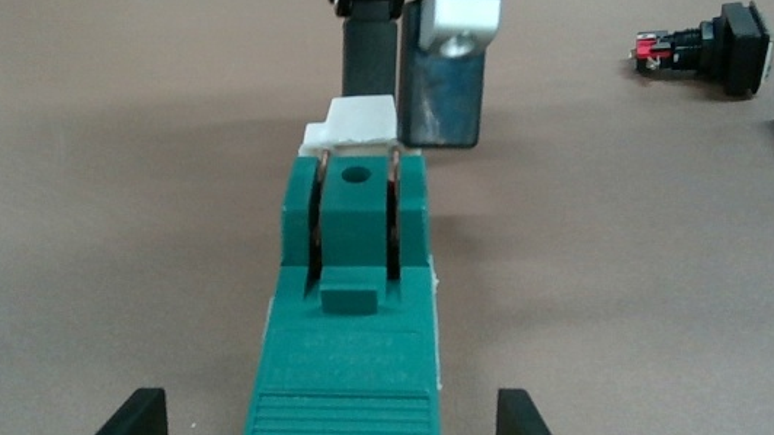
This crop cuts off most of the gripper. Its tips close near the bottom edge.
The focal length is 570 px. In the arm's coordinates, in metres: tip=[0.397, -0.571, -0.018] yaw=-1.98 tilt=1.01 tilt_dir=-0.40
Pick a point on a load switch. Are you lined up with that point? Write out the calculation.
Load switch: at (349, 351)
Spot straight below the gripper: (331, 423)
Offset right in the picture ~ 0.007 m
Offset up in the picture ~ -0.007 m (measured in the arm's xy plane; from this camera angle, the point appears above the landing spot)
Picture right, in the arm's axes = (cos(yaw), sin(yaw)) = (cos(-1.98), sin(-1.98)) = (-0.398, -0.917)
Picture up, in the arm's axes = (-sin(yaw), cos(yaw)) = (0.917, -0.398)
Move = offset right * picture right + offset up * picture up = 0.007 * (-0.398, -0.917) + (-0.007) * (0.917, -0.398) = (-0.009, -0.004) m
Goal = tip + move = (0.397, -0.571) + (-0.009, -0.004) = (0.388, -0.575) m
Distance to move = sqrt((-0.009)**2 + (-0.004)**2) = 0.010 m
Lined up (within 0.02 m)? 0.010 < 0.02, so yes
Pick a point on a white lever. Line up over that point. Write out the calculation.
White lever: at (360, 120)
Spot straight below the gripper: (331, 423)
Offset right in the picture ~ 0.010 m
Offset up in the picture ~ 0.074 m
Picture right, in the arm's axes = (cos(yaw), sin(yaw)) = (cos(-1.98), sin(-1.98)) = (-0.398, -0.917)
Picture up, in the arm's axes = (-sin(yaw), cos(yaw)) = (0.917, -0.398)
Move = offset right * picture right + offset up * picture up = 0.010 * (-0.398, -0.917) + 0.074 * (0.917, -0.398) = (0.064, -0.039) m
Goal = tip + move = (0.397, -0.571) + (0.064, -0.039) = (0.461, -0.610) m
Distance to move = sqrt(0.064**2 + (-0.039)**2) = 0.075 m
Lined up already (within 0.02 m)? 0.075 >= 0.02, so no
